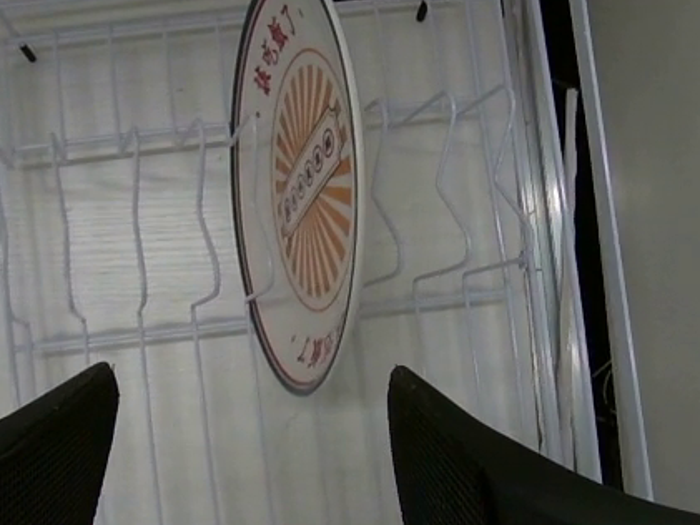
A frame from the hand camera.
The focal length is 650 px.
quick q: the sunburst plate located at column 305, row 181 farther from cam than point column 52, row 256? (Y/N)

N

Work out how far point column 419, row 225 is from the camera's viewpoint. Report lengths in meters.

0.391 m

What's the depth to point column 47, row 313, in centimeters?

36.3 cm

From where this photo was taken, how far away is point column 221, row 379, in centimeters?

37.0 cm

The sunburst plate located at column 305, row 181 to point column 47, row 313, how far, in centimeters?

18.5 cm

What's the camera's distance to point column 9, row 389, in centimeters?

35.6 cm

